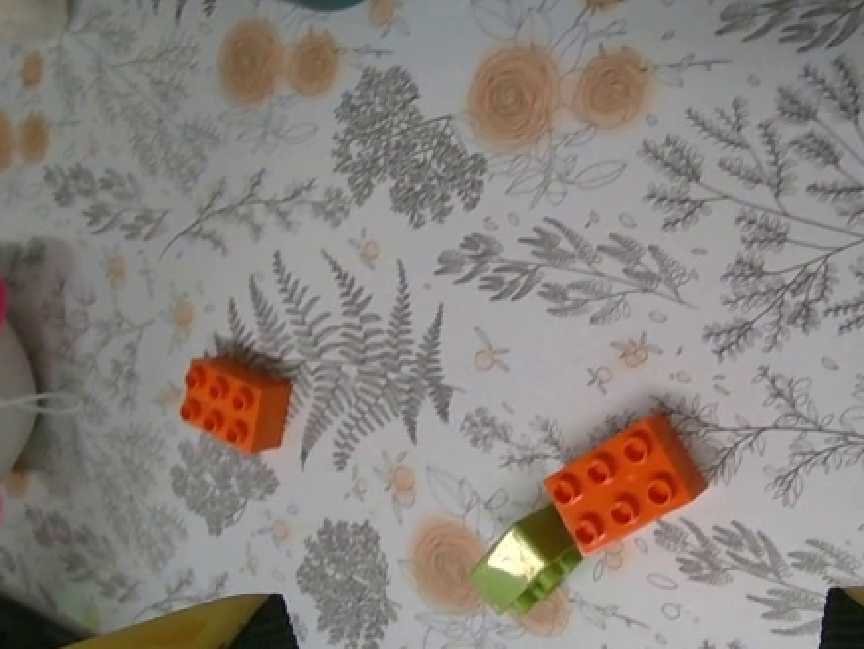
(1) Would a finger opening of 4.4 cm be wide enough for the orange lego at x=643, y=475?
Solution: yes
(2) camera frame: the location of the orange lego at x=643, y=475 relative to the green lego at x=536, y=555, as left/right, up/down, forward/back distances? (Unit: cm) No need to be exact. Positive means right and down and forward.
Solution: [+4, -3, -1]
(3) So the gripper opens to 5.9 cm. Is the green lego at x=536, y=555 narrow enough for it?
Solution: yes
